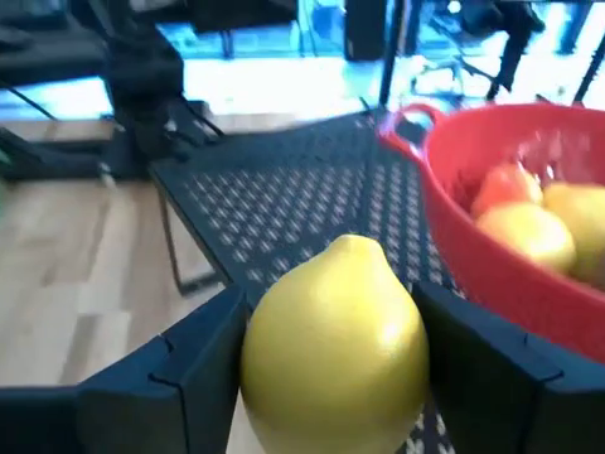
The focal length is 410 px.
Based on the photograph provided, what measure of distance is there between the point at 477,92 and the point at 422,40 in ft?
2.19

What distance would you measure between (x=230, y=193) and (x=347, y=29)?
345.0cm

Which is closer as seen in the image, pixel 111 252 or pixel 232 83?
pixel 111 252

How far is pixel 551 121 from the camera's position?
21.4cm

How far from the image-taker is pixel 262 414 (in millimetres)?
84

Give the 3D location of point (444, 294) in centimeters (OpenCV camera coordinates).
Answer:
(3.3, 1.6, 9.6)

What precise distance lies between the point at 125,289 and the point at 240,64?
329.3 centimetres

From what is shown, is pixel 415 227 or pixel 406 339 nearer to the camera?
pixel 406 339

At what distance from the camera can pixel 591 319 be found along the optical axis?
0.367 feet

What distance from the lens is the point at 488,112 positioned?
0.21 m

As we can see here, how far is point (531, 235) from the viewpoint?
6.51 inches

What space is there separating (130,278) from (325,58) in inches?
139.54

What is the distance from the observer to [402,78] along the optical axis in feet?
10.39

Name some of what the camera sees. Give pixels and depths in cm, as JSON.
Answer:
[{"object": "yellow lemon", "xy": [335, 343], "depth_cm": 7.9}]

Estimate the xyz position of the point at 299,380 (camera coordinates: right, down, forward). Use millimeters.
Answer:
(-1, 30, 79)

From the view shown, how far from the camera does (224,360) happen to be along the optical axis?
81 millimetres

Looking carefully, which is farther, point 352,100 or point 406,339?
point 352,100

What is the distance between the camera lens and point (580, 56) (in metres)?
3.63
